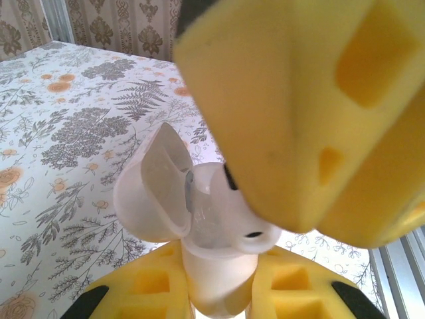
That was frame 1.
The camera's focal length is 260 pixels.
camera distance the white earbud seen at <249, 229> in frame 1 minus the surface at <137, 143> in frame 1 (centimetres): -33.5
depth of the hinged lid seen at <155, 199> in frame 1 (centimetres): 5.7
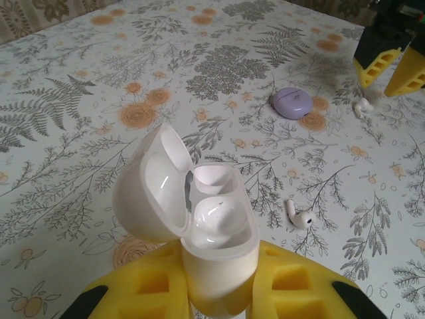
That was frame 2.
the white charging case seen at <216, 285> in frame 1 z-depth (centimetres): 6.5
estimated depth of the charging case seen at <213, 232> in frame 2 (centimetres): 7.2
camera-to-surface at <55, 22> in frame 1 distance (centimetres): 67.8
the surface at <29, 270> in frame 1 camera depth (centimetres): 23.6
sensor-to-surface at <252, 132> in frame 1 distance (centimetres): 3.8
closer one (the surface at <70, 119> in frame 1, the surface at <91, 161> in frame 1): surface at <91, 161> in frame 1
